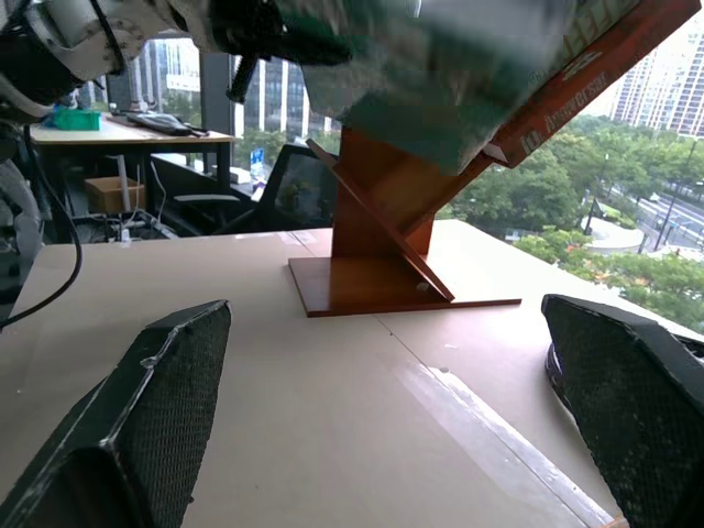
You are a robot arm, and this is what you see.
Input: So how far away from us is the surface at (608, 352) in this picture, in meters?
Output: 0.077 meters
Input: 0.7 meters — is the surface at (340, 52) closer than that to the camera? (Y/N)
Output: Y
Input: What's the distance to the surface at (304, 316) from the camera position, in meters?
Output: 0.492 meters
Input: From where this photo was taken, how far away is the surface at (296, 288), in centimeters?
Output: 55.3 centimeters
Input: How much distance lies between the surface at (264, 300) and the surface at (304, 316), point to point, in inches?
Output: 2.3 inches
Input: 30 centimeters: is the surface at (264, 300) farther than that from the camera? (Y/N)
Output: Y
